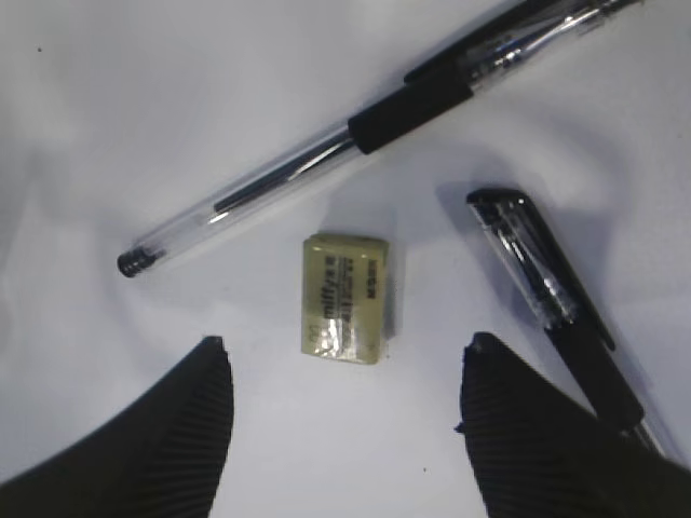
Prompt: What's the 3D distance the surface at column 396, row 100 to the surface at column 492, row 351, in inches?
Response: About 2.4 inches apart.

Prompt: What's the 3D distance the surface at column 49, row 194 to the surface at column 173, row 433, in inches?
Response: About 4.6 inches apart.

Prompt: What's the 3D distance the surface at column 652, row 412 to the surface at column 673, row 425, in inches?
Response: About 0.2 inches apart.

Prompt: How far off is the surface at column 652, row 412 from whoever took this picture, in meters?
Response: 0.136 meters or so.

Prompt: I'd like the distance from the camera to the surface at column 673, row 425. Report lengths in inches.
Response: 5.3 inches, roughly.

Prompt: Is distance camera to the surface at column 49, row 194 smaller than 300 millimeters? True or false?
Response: True.

